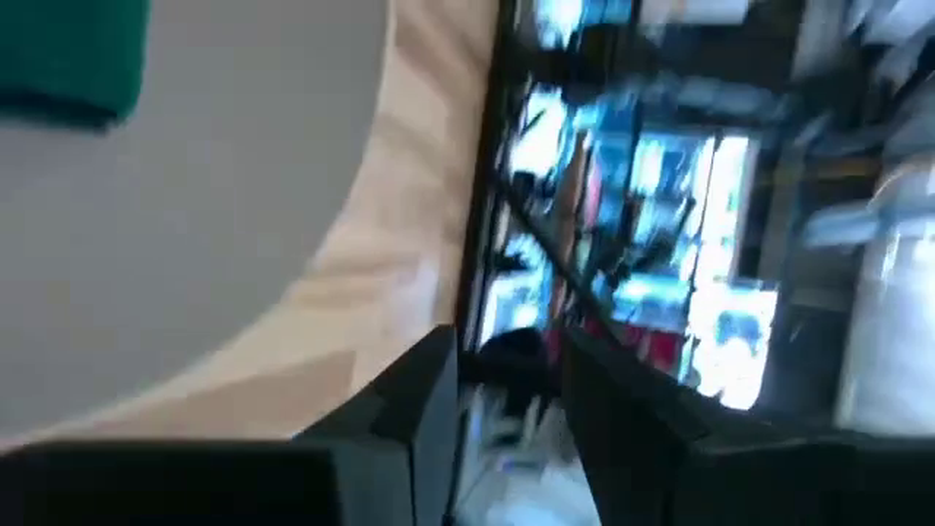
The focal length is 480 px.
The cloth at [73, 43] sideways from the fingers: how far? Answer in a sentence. Compared with the fingertips, the cloth at [73, 43] sits off to the side by 121 mm left.
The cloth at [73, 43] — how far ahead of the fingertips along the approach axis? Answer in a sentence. The cloth at [73, 43] lies ahead of the gripper tips, along the gripper axis, by 46 mm.
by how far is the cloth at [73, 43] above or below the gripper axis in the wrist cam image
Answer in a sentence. In the wrist camera image, the vertical offset of the cloth at [73, 43] from the gripper's pointing line is 69 mm up.
